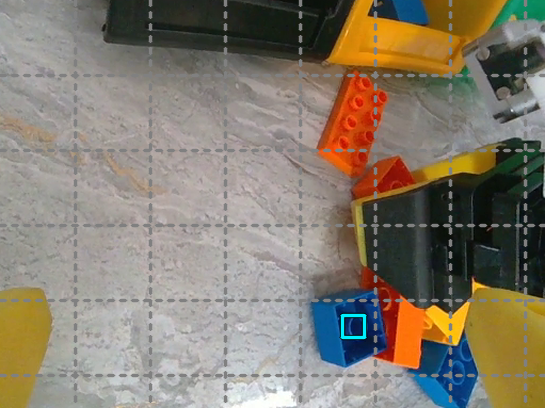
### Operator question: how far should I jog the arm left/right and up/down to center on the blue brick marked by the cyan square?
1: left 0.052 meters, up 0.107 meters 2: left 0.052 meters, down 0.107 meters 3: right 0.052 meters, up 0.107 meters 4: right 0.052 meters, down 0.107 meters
4

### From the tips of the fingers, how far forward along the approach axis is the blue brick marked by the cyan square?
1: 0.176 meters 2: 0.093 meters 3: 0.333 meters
2

